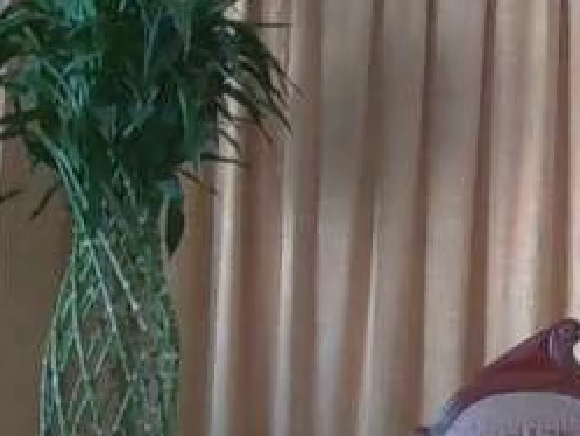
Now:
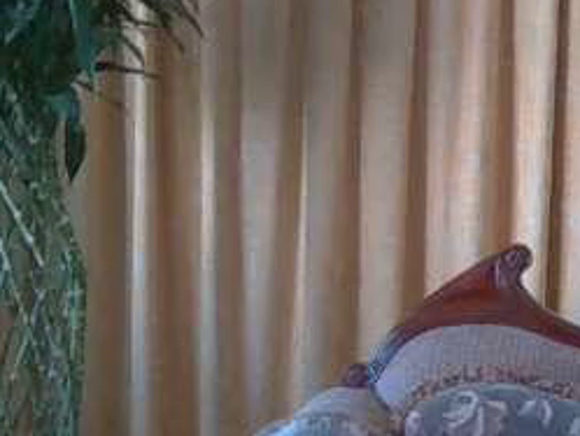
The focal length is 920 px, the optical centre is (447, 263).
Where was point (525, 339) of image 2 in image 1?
[576, 405]
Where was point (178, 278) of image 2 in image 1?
[257, 349]
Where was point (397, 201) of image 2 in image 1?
[460, 281]
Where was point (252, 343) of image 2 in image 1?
[323, 411]
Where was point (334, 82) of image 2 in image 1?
[404, 172]
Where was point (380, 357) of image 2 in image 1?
[442, 421]
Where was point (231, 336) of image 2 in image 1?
[304, 404]
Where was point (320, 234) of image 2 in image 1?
[388, 310]
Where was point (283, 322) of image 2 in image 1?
[352, 392]
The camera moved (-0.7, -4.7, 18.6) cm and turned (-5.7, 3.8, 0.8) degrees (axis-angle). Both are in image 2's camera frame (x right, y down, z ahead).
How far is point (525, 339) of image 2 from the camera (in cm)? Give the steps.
In image 1: (576, 405)
Lens distortion: small
Corrected for the turn = (576, 405) rotated by (5.7, -3.8, -0.8) degrees = (515, 310)
Disparity in y = 310 − 339 = -29 px
Pixels from centre = 310 − 263 = 47 px
Depth = (focal length × move down − pixels from centre × move ahead) / disparity = (920 × (-4.7) − 47 × 18.6) / (-29) = (-4324 − 874.2) / (-29) = -5198.2 / (-29) = 179.2 cm
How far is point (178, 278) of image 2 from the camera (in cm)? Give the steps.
In image 1: (257, 349)
Lens distortion: small
Corrected for the turn = (257, 349) rotated by (5.7, -3.8, -0.8) degrees = (194, 261)
Disparity in y = 261 − 278 = -17 px
Pixels from centre = 261 − 263 = -2 px
Depth = (focal length × move down − pixels from centre × move ahead) / disparity = (920 × (-4.7) − (-2) × 18.6) / (-17) = (-4324 − (-37.2)) / (-17) = -4286.8 / (-17) = 252.2 cm
